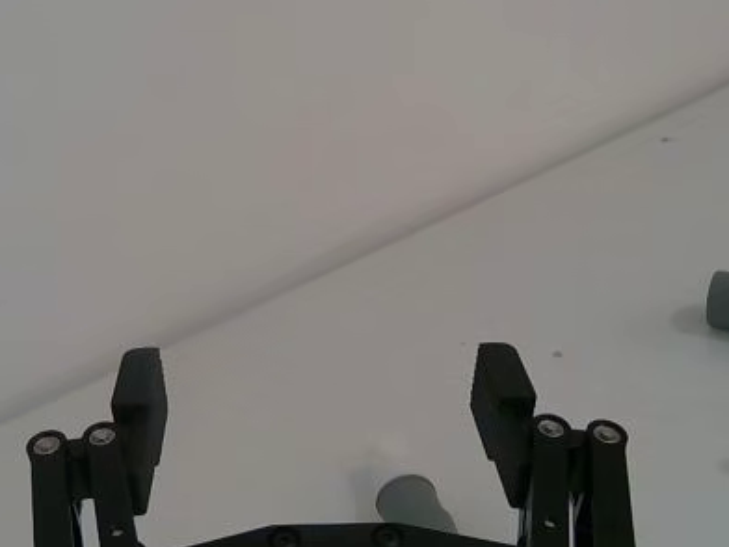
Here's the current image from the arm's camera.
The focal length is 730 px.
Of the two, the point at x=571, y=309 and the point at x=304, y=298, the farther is the point at x=304, y=298.
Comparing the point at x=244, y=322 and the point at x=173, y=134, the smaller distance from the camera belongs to the point at x=173, y=134.
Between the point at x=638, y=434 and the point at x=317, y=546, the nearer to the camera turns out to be the point at x=317, y=546.
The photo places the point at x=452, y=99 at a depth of 0.534 metres.
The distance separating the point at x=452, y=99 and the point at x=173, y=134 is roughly 0.206 metres.
